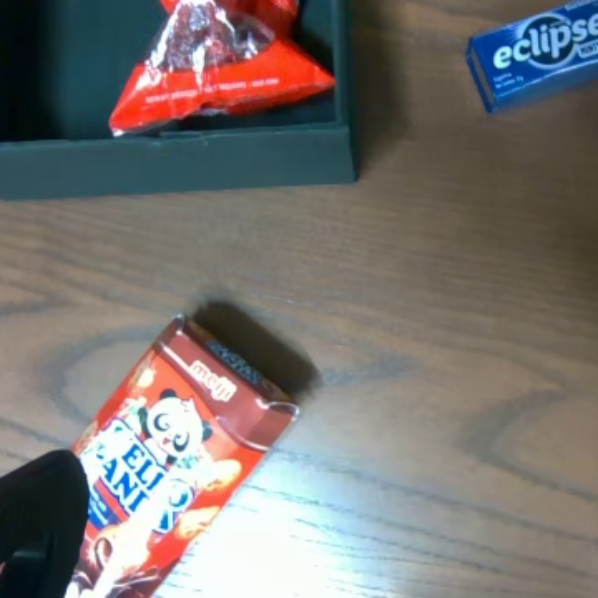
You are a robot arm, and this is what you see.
(1) For a vector drawn from the blue packet at <560, 49> to the red packet at <195, 416> in image coordinates, does its horizontal component point left or right?
Solution: left
(2) Starting at the blue packet at <560, 49> in the picture, which horizontal direction leads away from the red packet at <195, 416>, right or left?
Solution: right
